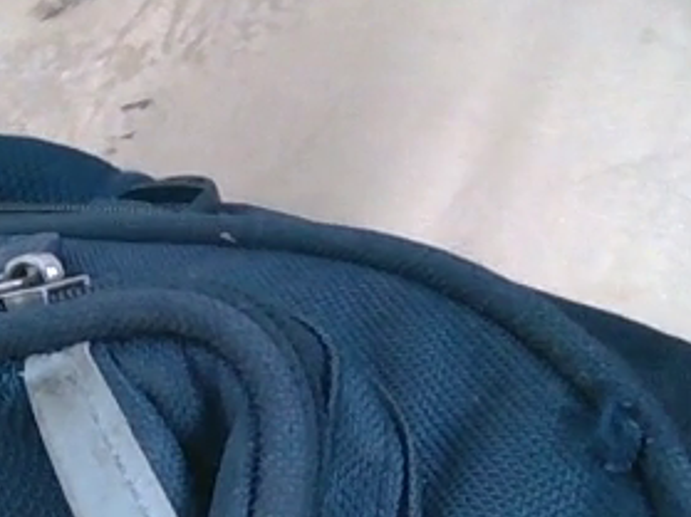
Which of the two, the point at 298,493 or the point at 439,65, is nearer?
the point at 298,493

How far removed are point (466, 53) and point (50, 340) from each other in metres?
0.323

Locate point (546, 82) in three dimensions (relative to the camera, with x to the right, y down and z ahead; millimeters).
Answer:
(76, -67, 398)

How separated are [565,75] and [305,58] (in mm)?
102

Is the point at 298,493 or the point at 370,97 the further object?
the point at 370,97

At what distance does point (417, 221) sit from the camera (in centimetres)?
35.9

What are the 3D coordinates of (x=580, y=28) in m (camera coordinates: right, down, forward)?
(0.092, -0.091, 0.415)

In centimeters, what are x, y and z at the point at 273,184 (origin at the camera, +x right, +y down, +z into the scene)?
(-2.8, -2.7, 36.8)

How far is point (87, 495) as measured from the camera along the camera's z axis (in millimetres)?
97

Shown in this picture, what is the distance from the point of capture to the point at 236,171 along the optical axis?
37.1 centimetres

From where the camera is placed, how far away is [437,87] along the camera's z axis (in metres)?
0.396

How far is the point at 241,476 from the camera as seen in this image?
0.306ft

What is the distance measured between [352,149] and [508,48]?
0.081 metres

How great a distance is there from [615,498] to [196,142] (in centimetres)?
29.7

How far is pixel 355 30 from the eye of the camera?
0.414 metres

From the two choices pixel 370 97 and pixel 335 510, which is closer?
pixel 335 510

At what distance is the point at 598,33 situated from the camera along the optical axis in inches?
16.30

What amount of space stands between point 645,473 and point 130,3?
1.208 ft

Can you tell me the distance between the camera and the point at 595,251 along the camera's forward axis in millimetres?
354

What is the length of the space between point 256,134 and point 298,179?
0.028 m

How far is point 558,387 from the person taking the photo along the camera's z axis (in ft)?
0.364
